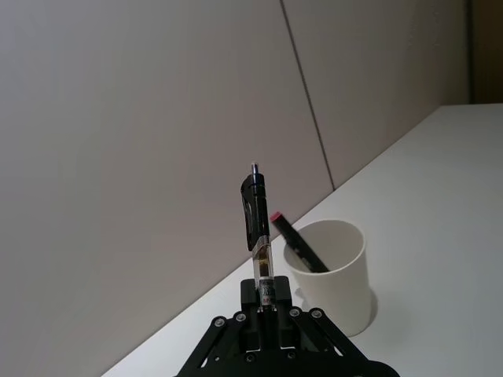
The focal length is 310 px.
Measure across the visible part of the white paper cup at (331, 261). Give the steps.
Real size ≈ 12.7 cm
Edges: (311, 224), (366, 325)
Size in pixels = √((366 - 311)² + (325 - 224)²) = 115 px
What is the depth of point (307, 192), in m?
0.588
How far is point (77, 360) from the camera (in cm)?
38.9
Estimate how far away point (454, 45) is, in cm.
77.3
